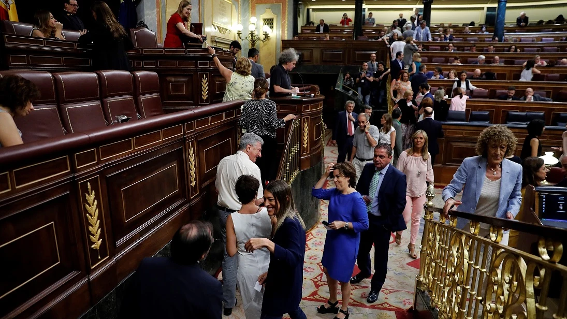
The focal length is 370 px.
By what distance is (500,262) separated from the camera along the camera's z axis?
1.69 m

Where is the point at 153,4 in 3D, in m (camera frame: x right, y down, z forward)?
(-3.15, -3.73, 8.85)

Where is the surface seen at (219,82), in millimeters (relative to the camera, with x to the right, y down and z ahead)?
(-920, -1101, 5250)

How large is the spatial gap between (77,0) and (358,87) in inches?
296

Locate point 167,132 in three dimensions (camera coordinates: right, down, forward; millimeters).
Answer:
(-868, -203, 2742)

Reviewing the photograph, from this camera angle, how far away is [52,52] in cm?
390

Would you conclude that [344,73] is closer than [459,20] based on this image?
Yes

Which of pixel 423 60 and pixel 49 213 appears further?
pixel 423 60

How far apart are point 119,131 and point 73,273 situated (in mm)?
819

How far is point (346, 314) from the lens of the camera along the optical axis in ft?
10.2

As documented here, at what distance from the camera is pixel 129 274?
240 cm

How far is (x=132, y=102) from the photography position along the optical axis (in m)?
3.85

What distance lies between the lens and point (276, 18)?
1534 centimetres

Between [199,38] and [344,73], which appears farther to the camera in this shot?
[344,73]

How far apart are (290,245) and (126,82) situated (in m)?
2.65

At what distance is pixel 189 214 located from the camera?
3207mm

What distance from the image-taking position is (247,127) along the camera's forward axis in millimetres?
4008

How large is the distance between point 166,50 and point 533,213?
4.32 metres

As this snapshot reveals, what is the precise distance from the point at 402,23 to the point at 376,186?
1348 cm

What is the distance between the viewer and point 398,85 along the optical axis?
7.81 meters

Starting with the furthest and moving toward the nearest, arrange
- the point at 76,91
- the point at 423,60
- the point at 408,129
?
the point at 423,60, the point at 408,129, the point at 76,91

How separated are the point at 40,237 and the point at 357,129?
4.31 metres

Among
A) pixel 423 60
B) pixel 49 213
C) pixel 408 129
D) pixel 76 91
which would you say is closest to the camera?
pixel 49 213
